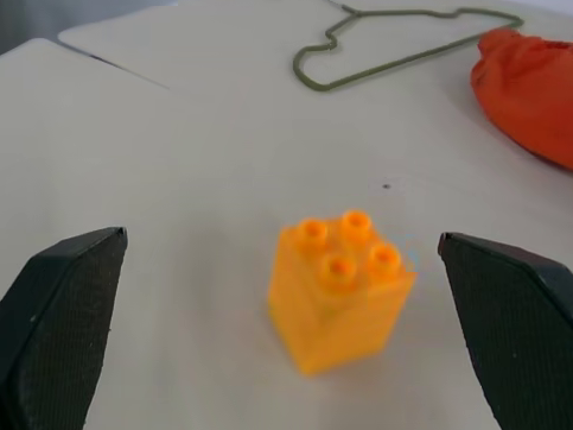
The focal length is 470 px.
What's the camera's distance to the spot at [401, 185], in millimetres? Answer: Approximately 235 mm.
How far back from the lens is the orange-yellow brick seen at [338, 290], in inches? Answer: Approximately 5.4 in.
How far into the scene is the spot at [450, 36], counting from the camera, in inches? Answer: Approximately 16.2 in.
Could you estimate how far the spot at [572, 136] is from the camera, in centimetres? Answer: Approximately 27.1 cm.
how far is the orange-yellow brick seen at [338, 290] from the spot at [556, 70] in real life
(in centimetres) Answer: Approximately 24.7 cm.
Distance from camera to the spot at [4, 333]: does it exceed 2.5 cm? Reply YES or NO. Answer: YES.
